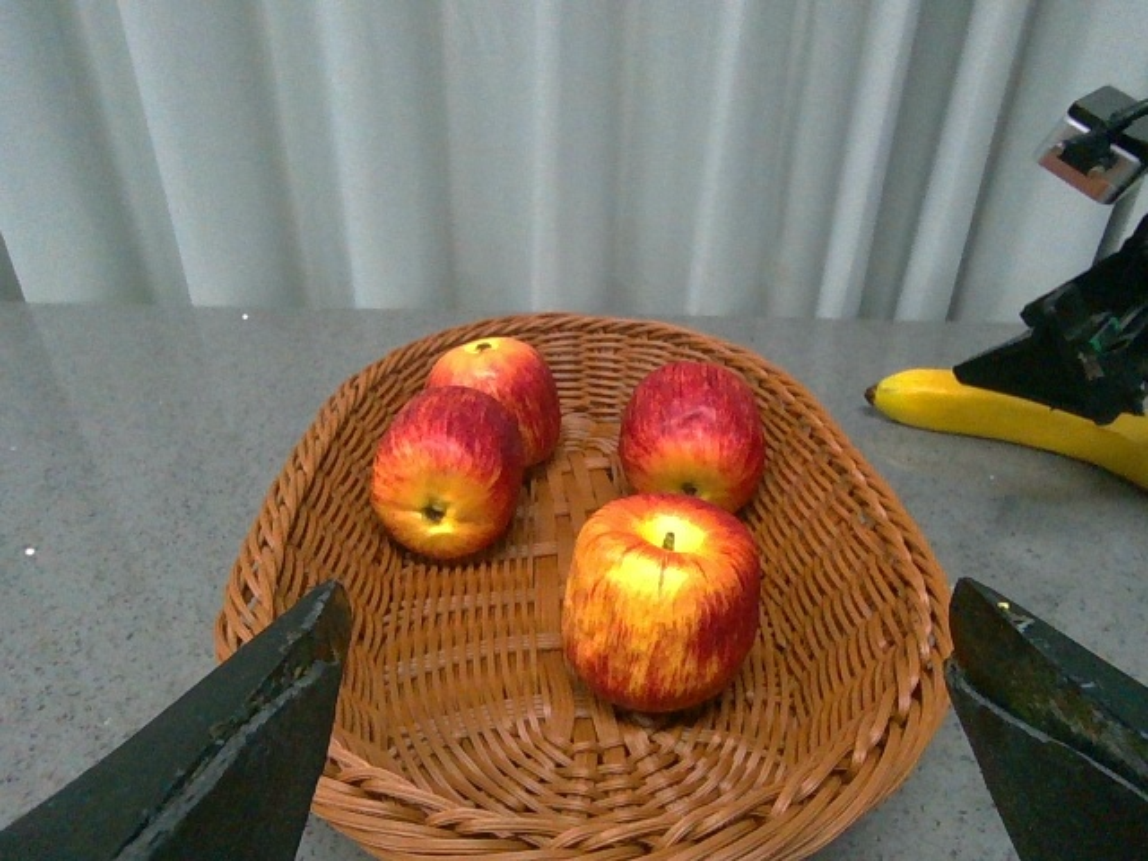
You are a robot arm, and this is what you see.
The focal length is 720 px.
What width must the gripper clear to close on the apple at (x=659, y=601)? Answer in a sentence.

Measured across, the apple at (x=659, y=601) comes to 0.064 m.

